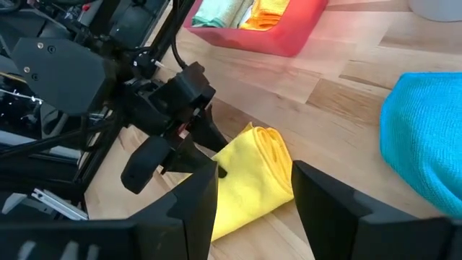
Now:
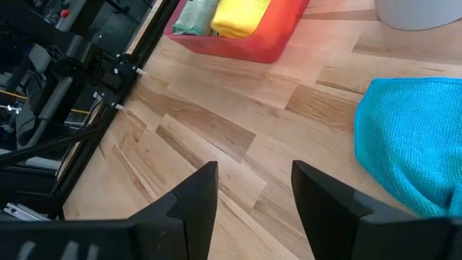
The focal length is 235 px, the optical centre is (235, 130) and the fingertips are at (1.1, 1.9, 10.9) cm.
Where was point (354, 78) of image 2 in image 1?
[381, 72]
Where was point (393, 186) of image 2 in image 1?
[422, 185]
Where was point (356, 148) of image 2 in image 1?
[381, 145]
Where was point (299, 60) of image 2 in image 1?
[322, 53]
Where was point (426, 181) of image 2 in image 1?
[460, 181]
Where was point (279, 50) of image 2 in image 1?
[301, 43]
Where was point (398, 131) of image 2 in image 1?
[430, 128]
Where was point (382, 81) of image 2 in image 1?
[412, 76]
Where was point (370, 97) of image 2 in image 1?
[398, 93]
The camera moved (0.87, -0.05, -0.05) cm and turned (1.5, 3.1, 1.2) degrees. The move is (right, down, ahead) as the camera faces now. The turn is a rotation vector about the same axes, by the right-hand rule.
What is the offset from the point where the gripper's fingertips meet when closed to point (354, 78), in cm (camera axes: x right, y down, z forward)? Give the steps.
Match in image 1: (381, 72)
Lens distortion: small
Without the rotation = (381, 72) rotated by (-1.5, -3.1, -1.2) degrees = (362, 77)
Disparity in x = 362 - 354 = 8 px, too small to triangulate
Depth ≈ 25.7 cm
Right of the camera = (x - centre x) * depth / focal length = (354 - 235) * 25.7 / 235 = 13.0 cm
Down from the camera = (y - centre y) * depth / focal length = (78 - 130) * 25.7 / 235 = -5.7 cm
From the fingertips = (right, down, depth) - fingertips = (13.0, -5.7, 25.7) - (1.1, 1.9, 10.9) = (11.9, -7.6, 14.8) cm
Would the fingertips close on that exact spot? no
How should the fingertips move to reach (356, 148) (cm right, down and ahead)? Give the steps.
Match in image 1: (381, 145)
Lens distortion: small
Without the rotation = (381, 145) rotated by (-1.5, -3.1, -1.2) degrees = (365, 148)
Disparity in x = 365 - 356 = 9 px, too small to triangulate
Depth ≈ 22.3 cm
Right of the camera = (x - centre x) * depth / focal length = (356 - 235) * 22.3 / 235 = 11.5 cm
Down from the camera = (y - centre y) * depth / focal length = (148 - 130) * 22.3 / 235 = 1.7 cm
From the fingertips = (right, down, depth) - fingertips = (11.5, 1.7, 22.3) - (1.1, 1.9, 10.9) = (10.4, -0.2, 11.4) cm
Would the fingertips close on that exact spot? no
